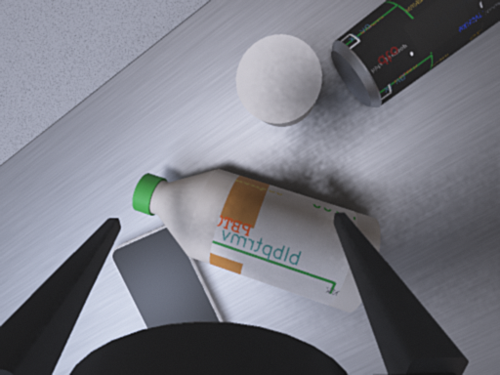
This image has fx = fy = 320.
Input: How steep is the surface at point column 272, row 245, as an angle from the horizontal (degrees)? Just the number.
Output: 6
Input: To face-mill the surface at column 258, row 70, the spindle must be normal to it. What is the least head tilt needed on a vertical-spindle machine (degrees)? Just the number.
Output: 0
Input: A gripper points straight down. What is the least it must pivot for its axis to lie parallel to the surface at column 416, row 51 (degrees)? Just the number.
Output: 64
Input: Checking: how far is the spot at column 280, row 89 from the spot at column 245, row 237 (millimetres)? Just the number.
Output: 96
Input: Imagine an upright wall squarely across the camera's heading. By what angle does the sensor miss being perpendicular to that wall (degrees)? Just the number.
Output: 12
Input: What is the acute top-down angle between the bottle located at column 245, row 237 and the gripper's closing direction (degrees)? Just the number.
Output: 18
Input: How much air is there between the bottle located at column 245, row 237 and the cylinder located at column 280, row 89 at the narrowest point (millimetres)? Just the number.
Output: 41
